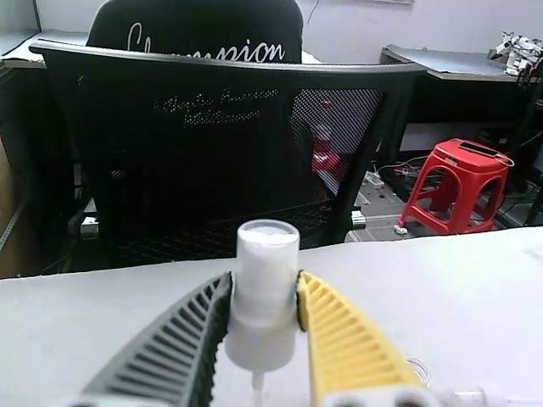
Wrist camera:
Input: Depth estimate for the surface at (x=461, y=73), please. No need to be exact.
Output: 6 feet.
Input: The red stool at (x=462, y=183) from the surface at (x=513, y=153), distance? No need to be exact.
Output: 2 feet.
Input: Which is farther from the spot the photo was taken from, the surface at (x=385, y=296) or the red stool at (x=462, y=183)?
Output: The red stool at (x=462, y=183).
